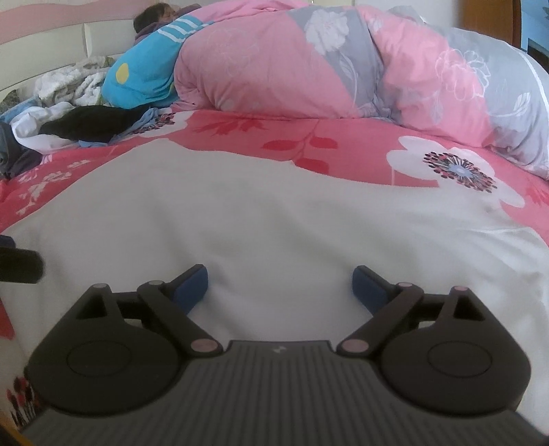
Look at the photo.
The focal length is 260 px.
Which is farther from the spot the photo was taken from, the surface at (105, 251) or the surface at (181, 210)? Tell me briefly.
Answer: The surface at (181, 210) is further away.
Which is farther from the spot the photo was taken from, the surface at (240, 291) or the surface at (357, 80)? Tell me briefly.
Answer: The surface at (357, 80) is further away.
Which is farther from the spot the photo was taken from, the surface at (380, 90) or the surface at (190, 251)? Tell me briefly.
Answer: The surface at (380, 90) is further away.
Give the depth of the surface at (136, 91) relative to the camera. In centimeters, please. Tell me briefly.
Answer: Roughly 50.9 cm.
Q: distance between the surface at (190, 251) and the surface at (380, 90) (centimeters)? Tell me briefly.
Answer: Close to 47.4 cm.
